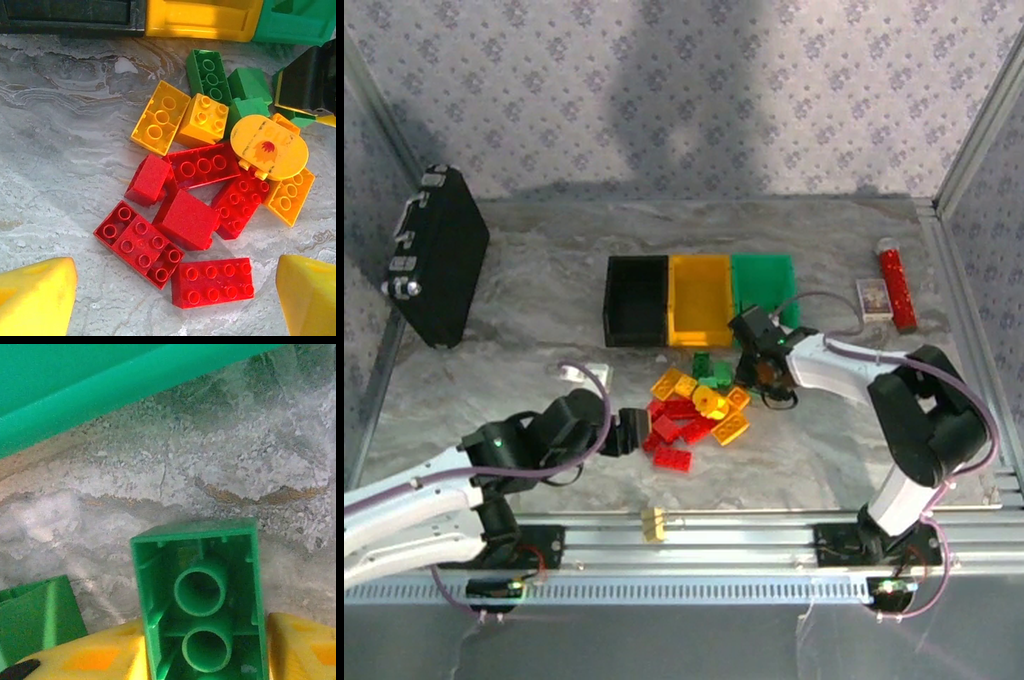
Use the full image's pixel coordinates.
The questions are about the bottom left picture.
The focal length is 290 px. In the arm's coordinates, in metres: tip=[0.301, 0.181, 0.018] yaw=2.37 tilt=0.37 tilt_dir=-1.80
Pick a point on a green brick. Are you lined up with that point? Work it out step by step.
Green brick: at (200, 616)
Spot straight below the gripper: (215, 629)
Error right in the image ≈ -0.002 m
Error up in the image ≈ 0.011 m
Image right, in the arm's axes = (cos(yaw), sin(yaw)) = (cos(2.37), sin(2.37)) = (-0.717, 0.697)
Image up, in the arm's axes = (-sin(yaw), cos(yaw)) = (-0.697, -0.717)
Move = error right × image right + error up × image up = -0.002 × (-0.717, 0.697) + 0.011 × (-0.697, -0.717) = (-0.006, -0.009) m
New position = tip + move = (0.301, 0.181) + (-0.006, -0.009) = (0.295, 0.172) m
Length of the move = √((-0.006)² + (-0.009)²) = 0.011 m
Lined up (within 0.02 m)? 0.011 < 0.02, so yes
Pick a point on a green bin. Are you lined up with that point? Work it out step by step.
Green bin: at (86, 388)
Spot straight below the gripper: (215, 629)
Error right in the image ≈ -0.019 m
Error up in the image ≈ 0.067 m
Image right, in the arm's axes = (cos(yaw), sin(yaw)) = (cos(2.37), sin(2.37)) = (-0.717, 0.697)
Image up, in the arm's axes = (-sin(yaw), cos(yaw)) = (-0.697, -0.717)
Move = error right × image right + error up × image up = -0.019 × (-0.717, 0.697) + 0.067 × (-0.697, -0.717) = (-0.033, -0.061) m
New position = tip + move = (0.301, 0.181) + (-0.033, -0.061) = (0.268, 0.120) m
Length of the move = √((-0.033)² + (-0.061)²) = 0.069 m
Lined up (within 0.02 m)? 0.069 ≥ 0.02, so no
